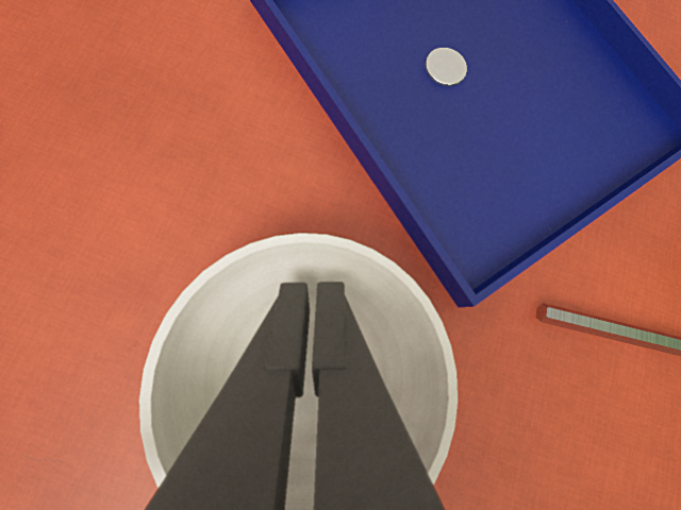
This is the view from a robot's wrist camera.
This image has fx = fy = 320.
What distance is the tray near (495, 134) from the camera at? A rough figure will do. 161 mm
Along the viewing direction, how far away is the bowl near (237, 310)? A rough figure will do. 123 mm
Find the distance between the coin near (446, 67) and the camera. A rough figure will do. 163 mm
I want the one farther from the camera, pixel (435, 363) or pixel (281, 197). Pixel (281, 197)
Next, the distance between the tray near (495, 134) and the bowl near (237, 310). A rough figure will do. 148 mm
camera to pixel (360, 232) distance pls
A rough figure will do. 146 mm
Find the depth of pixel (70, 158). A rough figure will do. 139 mm
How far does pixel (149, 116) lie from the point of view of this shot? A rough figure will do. 147 mm
